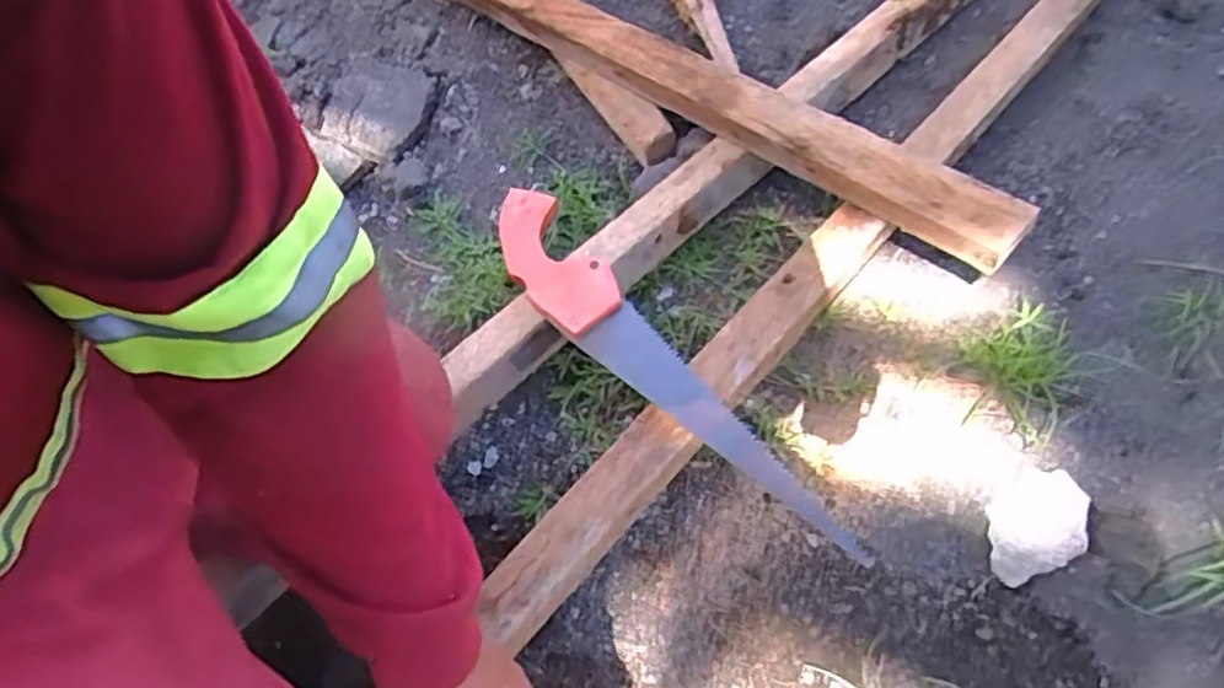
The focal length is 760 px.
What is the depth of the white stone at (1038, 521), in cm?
59.7
